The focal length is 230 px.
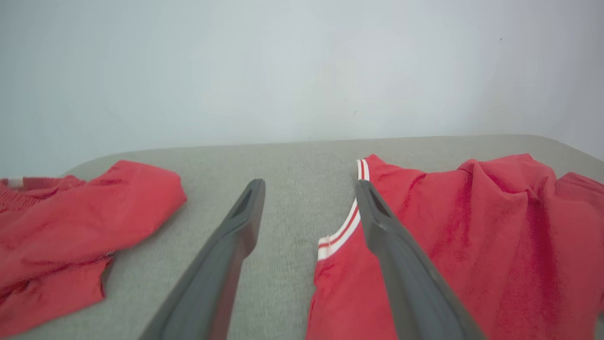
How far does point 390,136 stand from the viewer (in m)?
0.67

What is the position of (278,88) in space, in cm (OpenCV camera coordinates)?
(-5.5, -17.8, 54.8)

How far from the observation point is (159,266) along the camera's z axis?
7.91 inches

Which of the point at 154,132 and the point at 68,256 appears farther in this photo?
the point at 154,132

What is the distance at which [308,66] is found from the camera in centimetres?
53.5

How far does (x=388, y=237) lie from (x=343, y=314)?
0.412 ft

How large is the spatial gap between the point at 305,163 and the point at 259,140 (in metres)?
0.28

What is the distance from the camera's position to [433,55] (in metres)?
0.57

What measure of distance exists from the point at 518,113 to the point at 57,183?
111.9 centimetres

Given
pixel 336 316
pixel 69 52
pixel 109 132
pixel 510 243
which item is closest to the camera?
pixel 336 316

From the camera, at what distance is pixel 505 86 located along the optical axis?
2.149 ft

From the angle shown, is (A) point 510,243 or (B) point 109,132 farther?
(B) point 109,132

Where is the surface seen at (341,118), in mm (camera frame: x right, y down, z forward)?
(107, -118, 615)

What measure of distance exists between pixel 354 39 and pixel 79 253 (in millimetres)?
580

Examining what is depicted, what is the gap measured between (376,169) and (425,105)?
455 mm

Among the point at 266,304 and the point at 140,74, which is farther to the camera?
the point at 140,74

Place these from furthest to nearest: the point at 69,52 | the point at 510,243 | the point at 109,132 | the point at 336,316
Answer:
the point at 109,132
the point at 69,52
the point at 510,243
the point at 336,316

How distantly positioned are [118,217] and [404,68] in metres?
0.64

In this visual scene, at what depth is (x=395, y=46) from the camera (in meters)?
0.55

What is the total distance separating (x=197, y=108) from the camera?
21.24 inches

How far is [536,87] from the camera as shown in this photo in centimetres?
67.6

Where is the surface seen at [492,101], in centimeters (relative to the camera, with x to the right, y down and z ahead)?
(57.2, -18.5, 67.2)

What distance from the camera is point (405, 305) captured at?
61mm
